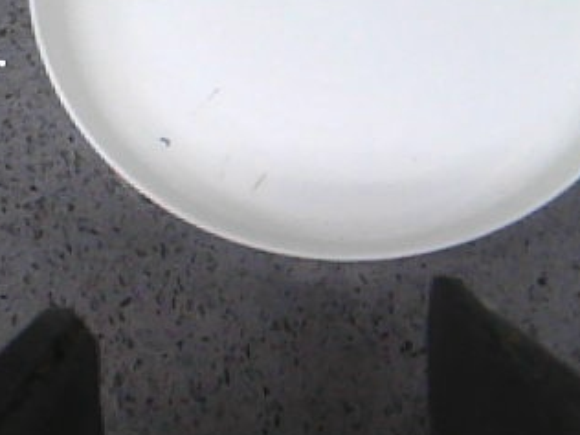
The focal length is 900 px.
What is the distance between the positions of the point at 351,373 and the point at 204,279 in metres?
0.05

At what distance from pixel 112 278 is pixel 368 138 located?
0.08m

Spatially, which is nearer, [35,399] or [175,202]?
[35,399]

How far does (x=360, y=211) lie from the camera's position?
0.809ft

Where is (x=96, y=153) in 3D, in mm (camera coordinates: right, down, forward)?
(-57, -19, 261)

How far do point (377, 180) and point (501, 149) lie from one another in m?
0.04

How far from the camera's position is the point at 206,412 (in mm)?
241

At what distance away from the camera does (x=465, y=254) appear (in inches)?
9.80

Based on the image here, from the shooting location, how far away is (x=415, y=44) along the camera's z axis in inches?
10.30

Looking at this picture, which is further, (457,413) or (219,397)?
(219,397)

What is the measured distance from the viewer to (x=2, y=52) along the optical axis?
27.0 cm

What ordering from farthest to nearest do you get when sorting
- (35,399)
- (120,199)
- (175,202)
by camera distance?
1. (120,199)
2. (175,202)
3. (35,399)

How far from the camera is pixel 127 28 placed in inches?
10.47

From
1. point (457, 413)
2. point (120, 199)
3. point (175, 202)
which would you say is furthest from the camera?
point (120, 199)

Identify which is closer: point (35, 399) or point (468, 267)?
point (35, 399)

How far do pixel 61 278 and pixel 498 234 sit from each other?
4.79 inches

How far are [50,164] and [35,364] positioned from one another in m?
0.17

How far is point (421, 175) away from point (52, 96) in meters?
0.11

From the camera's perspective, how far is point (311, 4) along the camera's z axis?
0.27 metres

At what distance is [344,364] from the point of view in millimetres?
243

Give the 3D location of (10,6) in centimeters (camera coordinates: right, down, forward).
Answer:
(-8.7, -6.6, 27.4)

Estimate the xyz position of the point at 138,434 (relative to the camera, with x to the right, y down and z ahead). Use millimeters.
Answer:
(-40, 57, 241)

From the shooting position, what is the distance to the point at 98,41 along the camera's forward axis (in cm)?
26.1
